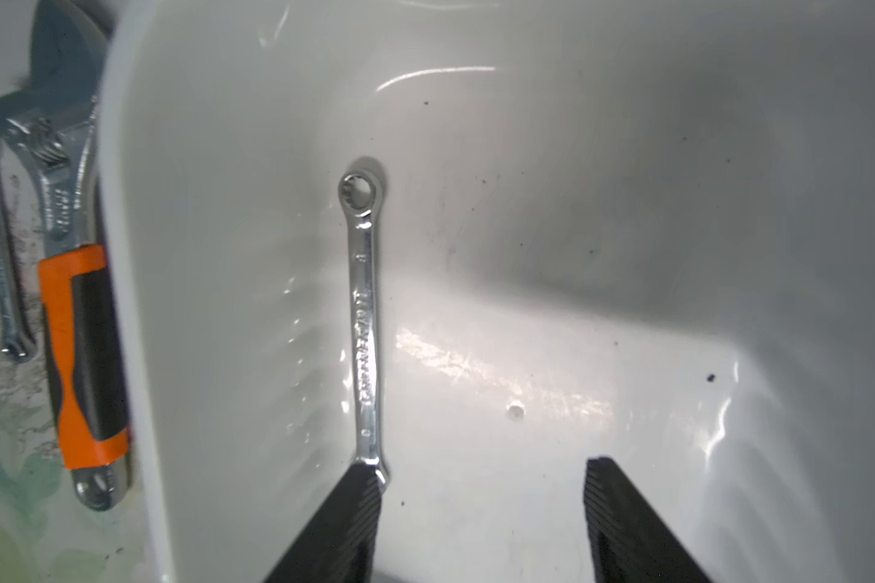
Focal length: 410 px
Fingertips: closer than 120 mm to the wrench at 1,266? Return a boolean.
false
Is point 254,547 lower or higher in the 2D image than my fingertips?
lower
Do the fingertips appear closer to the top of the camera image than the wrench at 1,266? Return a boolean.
false
